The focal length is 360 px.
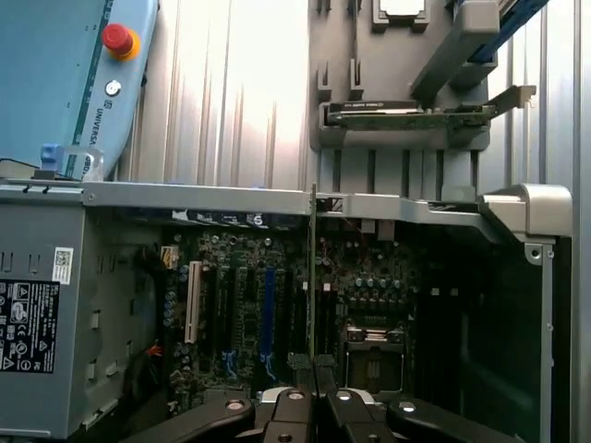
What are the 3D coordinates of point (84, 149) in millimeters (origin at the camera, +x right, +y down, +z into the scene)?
(-170, -62, 292)

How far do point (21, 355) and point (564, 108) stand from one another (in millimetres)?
589

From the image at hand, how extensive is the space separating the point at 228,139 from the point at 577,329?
1.496 ft

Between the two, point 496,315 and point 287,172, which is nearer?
point 496,315

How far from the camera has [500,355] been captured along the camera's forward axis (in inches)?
12.43

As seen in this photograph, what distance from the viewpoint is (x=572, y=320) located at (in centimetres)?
24.4

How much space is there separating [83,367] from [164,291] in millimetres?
136

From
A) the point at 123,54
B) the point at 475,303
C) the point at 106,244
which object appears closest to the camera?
the point at 106,244

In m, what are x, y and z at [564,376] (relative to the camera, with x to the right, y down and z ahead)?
(0.181, 0.101, 0.242)

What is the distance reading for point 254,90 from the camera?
16.91 inches

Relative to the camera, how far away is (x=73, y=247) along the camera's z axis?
0.257 metres

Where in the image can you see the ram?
(312,277)

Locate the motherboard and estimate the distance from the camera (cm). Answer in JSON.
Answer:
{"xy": [241, 305], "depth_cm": 39.7}

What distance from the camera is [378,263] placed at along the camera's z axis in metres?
0.398

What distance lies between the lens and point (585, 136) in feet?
1.395

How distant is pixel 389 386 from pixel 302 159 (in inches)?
10.55

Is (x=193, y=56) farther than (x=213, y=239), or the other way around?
(x=193, y=56)

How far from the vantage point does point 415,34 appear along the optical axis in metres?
0.425

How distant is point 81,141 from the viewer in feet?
1.295
